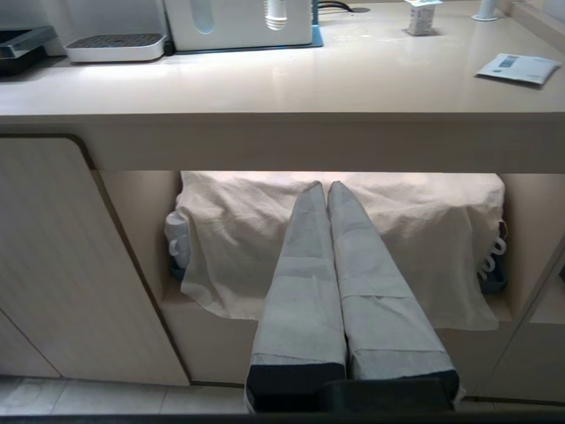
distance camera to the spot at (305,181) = 88.8 cm
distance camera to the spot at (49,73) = 74.9 cm
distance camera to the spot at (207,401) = 114.3 cm
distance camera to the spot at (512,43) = 73.0 cm
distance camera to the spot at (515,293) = 82.0 cm
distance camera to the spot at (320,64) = 69.9 cm
